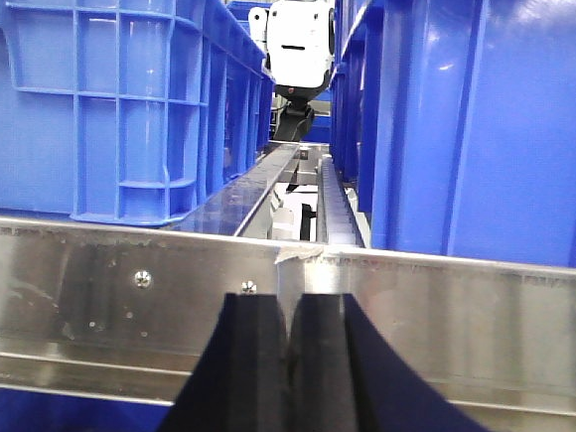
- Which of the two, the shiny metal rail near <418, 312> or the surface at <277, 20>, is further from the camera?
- the surface at <277, 20>
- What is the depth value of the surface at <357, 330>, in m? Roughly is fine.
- 0.10 m
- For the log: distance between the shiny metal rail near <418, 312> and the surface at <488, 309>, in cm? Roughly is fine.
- 3 cm
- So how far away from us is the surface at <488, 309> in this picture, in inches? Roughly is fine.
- 10 in
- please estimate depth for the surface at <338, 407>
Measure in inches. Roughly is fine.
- 3 in
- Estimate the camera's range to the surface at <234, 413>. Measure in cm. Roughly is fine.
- 8 cm
